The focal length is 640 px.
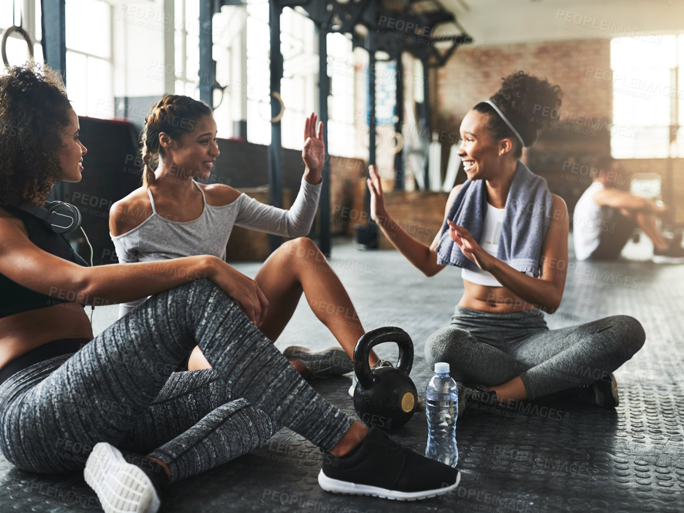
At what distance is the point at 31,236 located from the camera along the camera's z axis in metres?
1.36

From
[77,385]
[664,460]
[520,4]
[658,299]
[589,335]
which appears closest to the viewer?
[77,385]

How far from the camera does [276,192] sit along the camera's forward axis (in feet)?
22.2

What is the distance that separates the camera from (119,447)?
146 cm

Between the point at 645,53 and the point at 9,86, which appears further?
the point at 645,53

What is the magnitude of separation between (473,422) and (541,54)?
1337 centimetres

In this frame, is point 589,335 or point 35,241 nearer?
point 35,241

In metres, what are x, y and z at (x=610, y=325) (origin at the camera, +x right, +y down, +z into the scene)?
(0.80, 0.20, 1.89)

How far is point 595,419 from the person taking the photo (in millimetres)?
1914

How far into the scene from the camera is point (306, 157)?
2164 mm

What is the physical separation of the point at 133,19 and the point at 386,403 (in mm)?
7178

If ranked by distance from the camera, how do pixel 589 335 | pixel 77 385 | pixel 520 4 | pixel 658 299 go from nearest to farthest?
1. pixel 77 385
2. pixel 589 335
3. pixel 658 299
4. pixel 520 4

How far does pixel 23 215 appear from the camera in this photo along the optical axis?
53.9 inches

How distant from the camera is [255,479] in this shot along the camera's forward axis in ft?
4.81

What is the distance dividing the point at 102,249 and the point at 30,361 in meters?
5.25

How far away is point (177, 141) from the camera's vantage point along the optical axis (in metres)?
2.03

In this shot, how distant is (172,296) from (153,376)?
0.52ft

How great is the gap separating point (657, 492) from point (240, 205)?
151 cm

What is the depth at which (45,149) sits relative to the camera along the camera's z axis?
4.67ft

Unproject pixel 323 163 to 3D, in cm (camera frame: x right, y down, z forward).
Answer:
(-6, -31, 217)

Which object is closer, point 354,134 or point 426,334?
point 426,334

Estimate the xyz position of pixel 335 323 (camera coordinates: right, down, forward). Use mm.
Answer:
(-17, 193, 1853)

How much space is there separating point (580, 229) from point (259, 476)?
18.3 ft
